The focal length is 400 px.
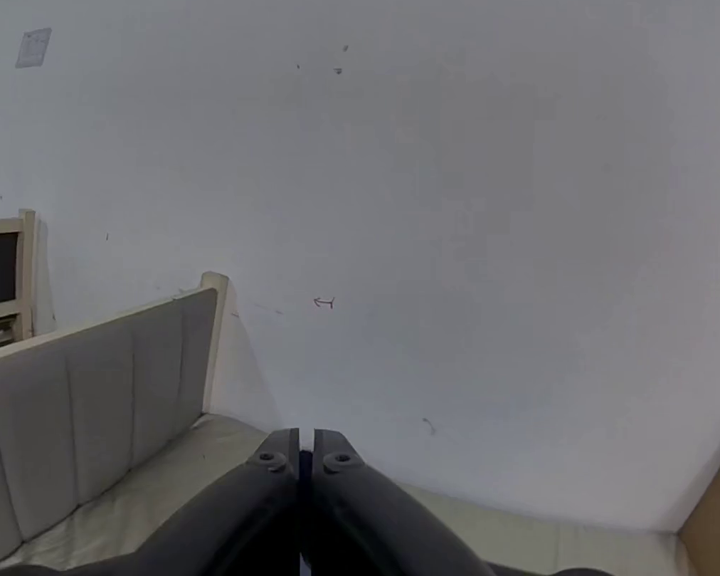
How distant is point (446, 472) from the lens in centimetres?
96.1

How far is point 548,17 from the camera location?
0.715 metres

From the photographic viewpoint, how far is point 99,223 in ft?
3.503

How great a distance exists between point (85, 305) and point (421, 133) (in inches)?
45.97

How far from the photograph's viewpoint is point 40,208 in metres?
1.126

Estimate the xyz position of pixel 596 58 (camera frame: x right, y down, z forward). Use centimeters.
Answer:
(54.6, -49.0, 71.0)

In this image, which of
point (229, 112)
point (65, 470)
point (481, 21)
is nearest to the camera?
point (65, 470)

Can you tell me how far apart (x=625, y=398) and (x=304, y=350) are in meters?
0.806

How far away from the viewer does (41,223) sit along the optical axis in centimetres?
113.4

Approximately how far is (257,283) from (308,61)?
0.560m

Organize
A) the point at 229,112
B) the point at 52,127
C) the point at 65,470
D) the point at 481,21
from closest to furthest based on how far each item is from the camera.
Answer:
the point at 65,470, the point at 481,21, the point at 229,112, the point at 52,127

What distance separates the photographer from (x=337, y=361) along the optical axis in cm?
97.2

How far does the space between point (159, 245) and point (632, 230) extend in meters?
1.196

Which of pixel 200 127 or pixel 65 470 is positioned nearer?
pixel 65 470

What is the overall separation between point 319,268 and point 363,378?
11.24 inches

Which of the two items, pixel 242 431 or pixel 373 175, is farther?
pixel 242 431

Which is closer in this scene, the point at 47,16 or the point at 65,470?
the point at 65,470

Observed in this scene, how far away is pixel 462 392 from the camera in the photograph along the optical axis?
36.17 inches

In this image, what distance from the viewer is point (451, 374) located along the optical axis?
0.917 m

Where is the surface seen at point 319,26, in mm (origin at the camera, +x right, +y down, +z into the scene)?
(-82, -624, 830)

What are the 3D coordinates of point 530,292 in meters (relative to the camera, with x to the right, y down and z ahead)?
(0.376, 0.013, 0.847)

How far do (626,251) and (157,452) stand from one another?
1.149 metres

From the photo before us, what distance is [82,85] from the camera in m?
1.001
